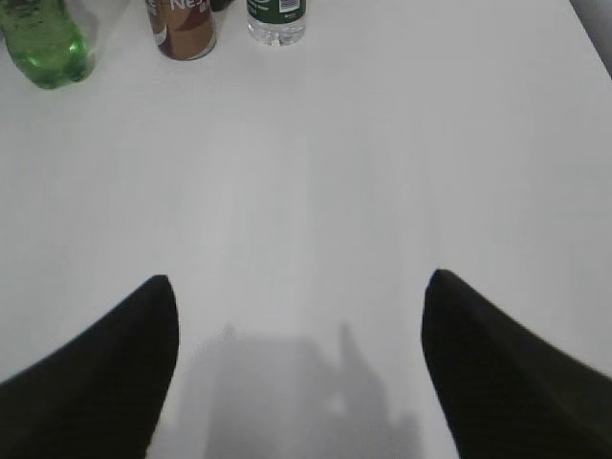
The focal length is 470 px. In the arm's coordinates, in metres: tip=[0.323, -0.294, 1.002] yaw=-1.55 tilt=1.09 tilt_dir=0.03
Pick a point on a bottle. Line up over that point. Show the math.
Bottle: pixel (48, 47)
Where the gripper would land: (302, 427)
Offset right in the image ≈ -0.169 m
Offset up in the image ≈ 0.234 m
Image right, in the arm's axes = (cos(yaw), sin(yaw)) = (cos(-1.55), sin(-1.55)) = (0.021, -1.000)
Image up, in the arm's axes = (-sin(yaw), cos(yaw)) = (1.000, 0.021)
Move = offset right × image right + offset up × image up = -0.169 × (0.021, -1.000) + 0.234 × (1.000, 0.021) = (0.230, 0.174) m
New position = tip + move = (0.323, -0.294) + (0.230, 0.174) = (0.553, -0.120) m
Length of the move = √(0.230² + 0.174²) = 0.288 m
Lined up to begin with (within 0.02 m)? 0.288 ≥ 0.02, so no
